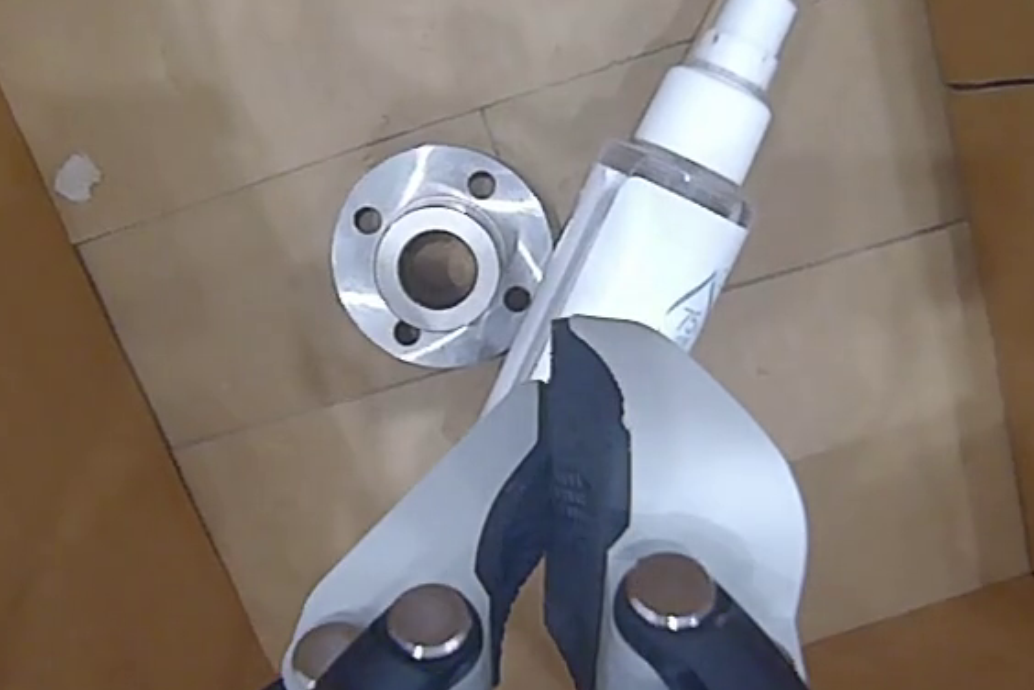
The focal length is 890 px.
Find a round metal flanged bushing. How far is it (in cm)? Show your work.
Location: (442, 243)
Edge pixels: (388, 350), (486, 155)
Size in the image = √((486 − 388)² + (350 − 155)²) = 218 px
Actual size ≈ 5.5 cm
Depth = focal length × actual size / size in the image = 890 × 5.5 / 218 = 22.5 cm
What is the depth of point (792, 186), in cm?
22.3
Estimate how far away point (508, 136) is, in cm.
21.8
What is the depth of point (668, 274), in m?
0.19
